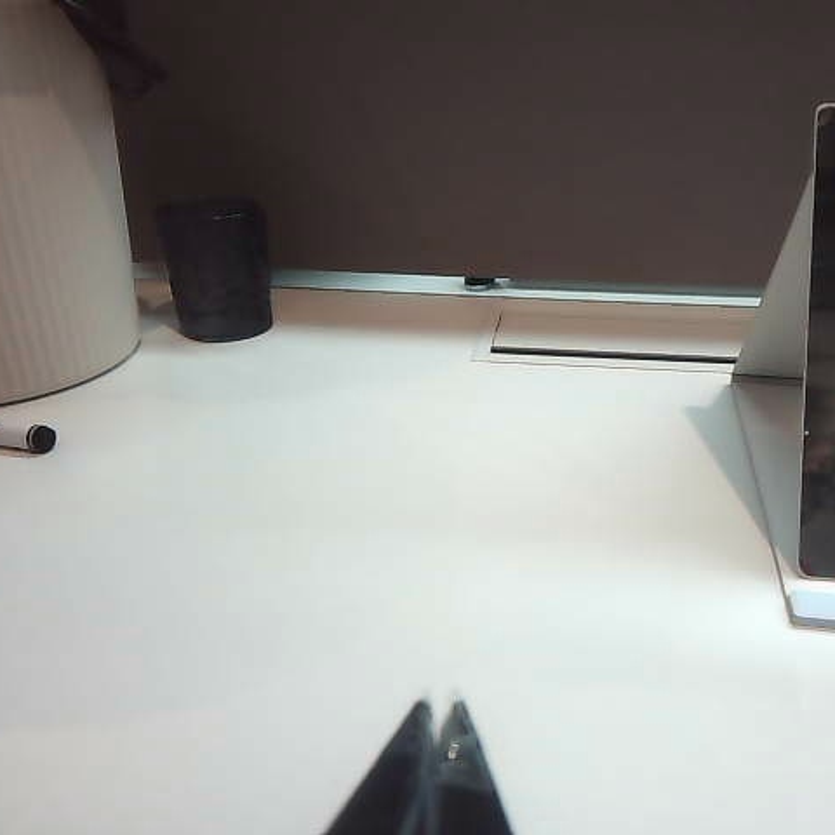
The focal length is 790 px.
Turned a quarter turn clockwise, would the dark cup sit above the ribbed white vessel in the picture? No.
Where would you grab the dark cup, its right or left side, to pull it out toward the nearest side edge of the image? Left.
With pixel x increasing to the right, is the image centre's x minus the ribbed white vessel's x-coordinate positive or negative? Positive.
